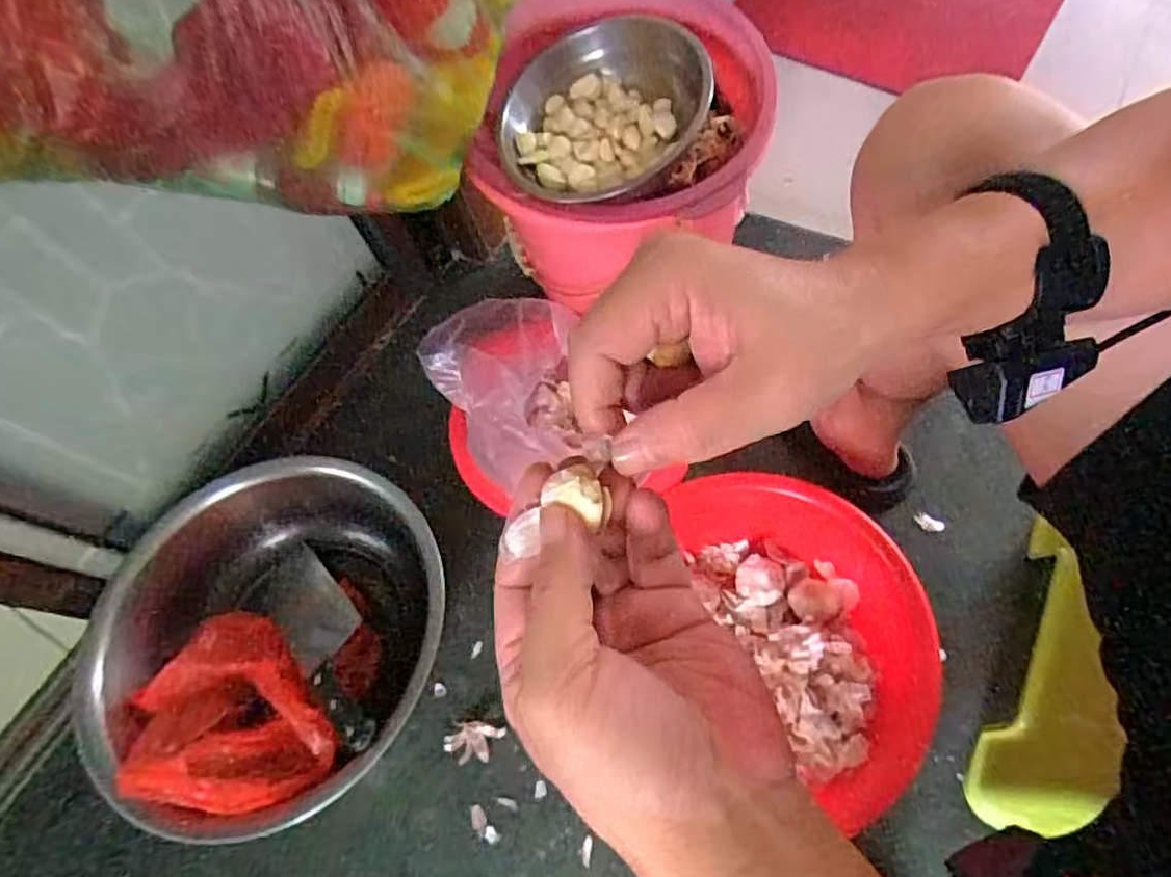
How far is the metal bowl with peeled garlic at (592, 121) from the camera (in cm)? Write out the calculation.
Edge pixels: (501, 109), (711, 109)
Physical size ~ 20.7 cm
Size in pixels = 711 - 501 = 210 px
Focal length ~ 660 px
Depth = focal length * physical size / size in pixels = 660 * 20.7 / 210 = 65.1 cm
